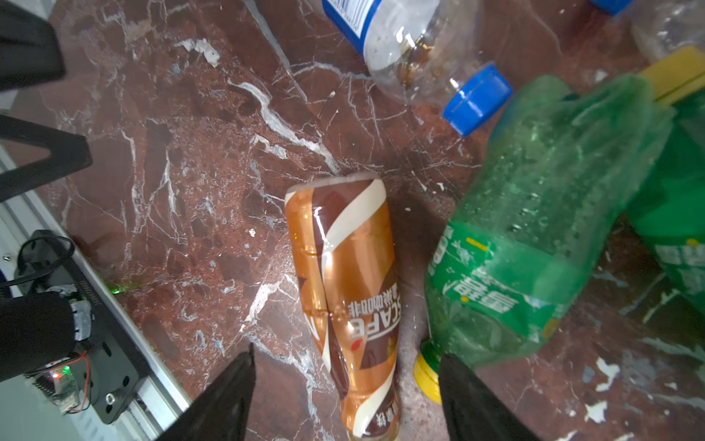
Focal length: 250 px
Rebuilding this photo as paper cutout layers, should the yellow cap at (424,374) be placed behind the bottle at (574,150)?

yes

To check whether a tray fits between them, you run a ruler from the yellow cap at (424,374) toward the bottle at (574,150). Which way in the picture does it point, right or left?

right

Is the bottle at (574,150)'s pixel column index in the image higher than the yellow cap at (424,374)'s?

yes

